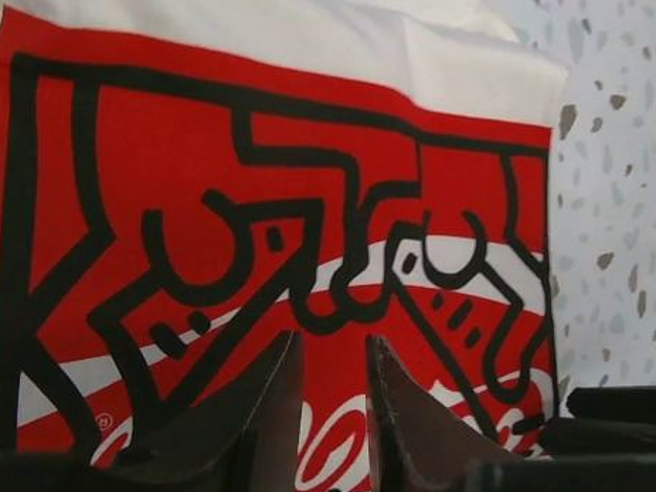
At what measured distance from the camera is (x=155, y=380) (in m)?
0.17

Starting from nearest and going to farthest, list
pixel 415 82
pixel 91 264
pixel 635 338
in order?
pixel 91 264, pixel 415 82, pixel 635 338

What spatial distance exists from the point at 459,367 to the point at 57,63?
19.1 centimetres

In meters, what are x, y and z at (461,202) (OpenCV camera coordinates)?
(0.062, -0.020, 0.254)

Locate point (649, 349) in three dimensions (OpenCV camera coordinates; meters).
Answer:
(0.242, 0.078, 0.398)

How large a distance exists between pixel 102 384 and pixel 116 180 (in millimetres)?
62

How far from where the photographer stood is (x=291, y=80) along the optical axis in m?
0.20

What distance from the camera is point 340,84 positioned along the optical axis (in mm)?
213

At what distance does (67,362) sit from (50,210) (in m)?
0.04

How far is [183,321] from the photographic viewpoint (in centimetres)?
18.2

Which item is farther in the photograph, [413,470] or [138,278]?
[138,278]

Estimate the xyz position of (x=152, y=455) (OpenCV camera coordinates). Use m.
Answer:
(-0.022, 0.027, 0.072)

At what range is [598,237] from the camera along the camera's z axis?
0.36 meters

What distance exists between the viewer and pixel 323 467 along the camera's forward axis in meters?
0.20

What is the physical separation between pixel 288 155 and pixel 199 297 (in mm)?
60

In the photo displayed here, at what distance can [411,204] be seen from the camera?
23.3 cm

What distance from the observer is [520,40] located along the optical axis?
30.6 cm

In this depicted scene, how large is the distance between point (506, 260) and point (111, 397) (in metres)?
0.18

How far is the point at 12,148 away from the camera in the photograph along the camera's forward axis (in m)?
0.16

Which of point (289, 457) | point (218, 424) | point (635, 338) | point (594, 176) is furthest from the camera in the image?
point (635, 338)

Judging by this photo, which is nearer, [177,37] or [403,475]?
[403,475]

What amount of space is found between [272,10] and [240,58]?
2.5cm
